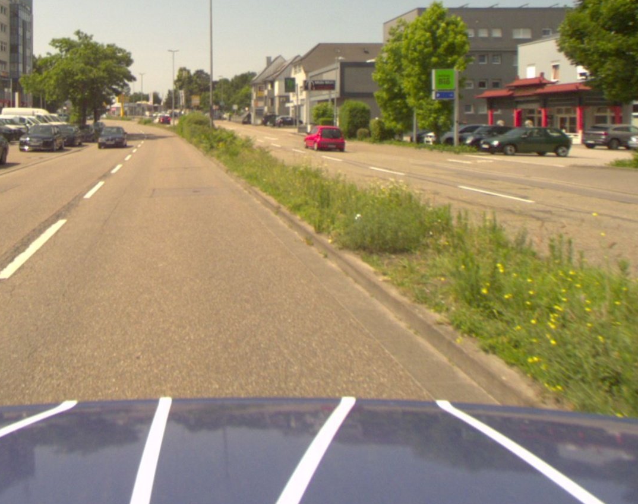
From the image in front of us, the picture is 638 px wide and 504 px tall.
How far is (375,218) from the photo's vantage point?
698 cm

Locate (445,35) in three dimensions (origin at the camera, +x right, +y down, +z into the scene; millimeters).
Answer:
(6221, -11114, 29001)

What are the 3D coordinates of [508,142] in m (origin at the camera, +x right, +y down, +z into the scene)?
(8.28, -5.29, 28.13)

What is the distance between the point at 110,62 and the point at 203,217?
37.9m

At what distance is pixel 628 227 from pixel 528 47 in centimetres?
5018

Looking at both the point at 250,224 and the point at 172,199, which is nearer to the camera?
the point at 250,224

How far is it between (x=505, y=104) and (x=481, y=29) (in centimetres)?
1508

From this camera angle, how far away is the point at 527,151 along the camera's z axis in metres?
28.3

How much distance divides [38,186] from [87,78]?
30.3 meters

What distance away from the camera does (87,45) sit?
41626mm

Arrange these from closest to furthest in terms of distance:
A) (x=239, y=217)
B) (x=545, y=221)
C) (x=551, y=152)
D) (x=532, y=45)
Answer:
(x=239, y=217) → (x=545, y=221) → (x=551, y=152) → (x=532, y=45)

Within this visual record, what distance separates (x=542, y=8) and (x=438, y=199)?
61.5 m

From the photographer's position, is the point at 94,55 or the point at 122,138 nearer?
the point at 122,138

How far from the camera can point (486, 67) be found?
212 feet

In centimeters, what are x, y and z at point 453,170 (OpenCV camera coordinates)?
(454, -307, 2176)

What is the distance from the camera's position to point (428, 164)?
24.2 m

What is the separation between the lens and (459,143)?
30.8 meters

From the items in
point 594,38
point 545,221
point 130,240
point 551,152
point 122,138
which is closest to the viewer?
point 130,240

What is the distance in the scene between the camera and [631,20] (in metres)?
17.3

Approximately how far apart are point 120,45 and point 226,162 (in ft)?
116

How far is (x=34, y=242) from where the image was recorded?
23.5 ft

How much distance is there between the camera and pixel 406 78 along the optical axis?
31837 millimetres
